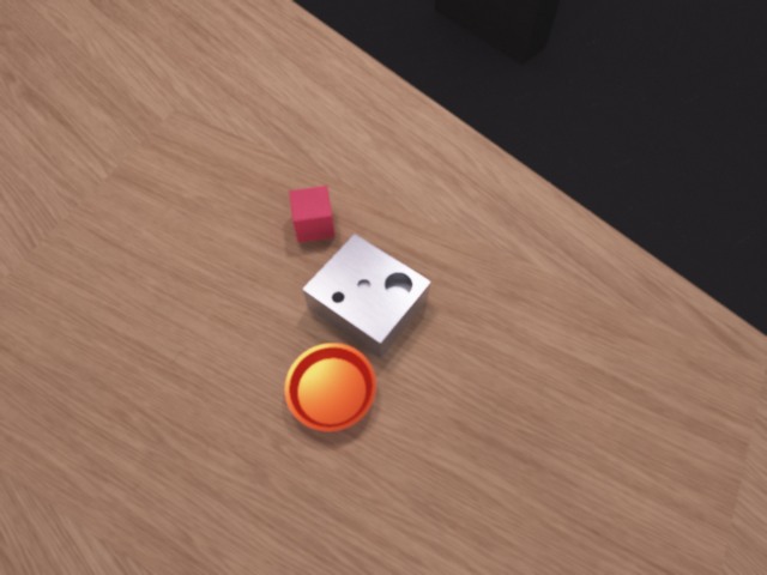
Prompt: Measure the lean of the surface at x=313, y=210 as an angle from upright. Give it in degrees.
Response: approximately 90 degrees

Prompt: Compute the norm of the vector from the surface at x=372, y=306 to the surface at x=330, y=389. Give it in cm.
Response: approximately 8 cm

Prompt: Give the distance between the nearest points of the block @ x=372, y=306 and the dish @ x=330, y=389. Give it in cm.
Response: approximately 1 cm

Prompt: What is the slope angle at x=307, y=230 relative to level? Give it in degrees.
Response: approximately 90 degrees

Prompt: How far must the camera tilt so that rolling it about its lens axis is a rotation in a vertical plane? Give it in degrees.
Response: approximately 62 degrees

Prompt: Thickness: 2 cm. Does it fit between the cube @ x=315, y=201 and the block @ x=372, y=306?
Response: yes

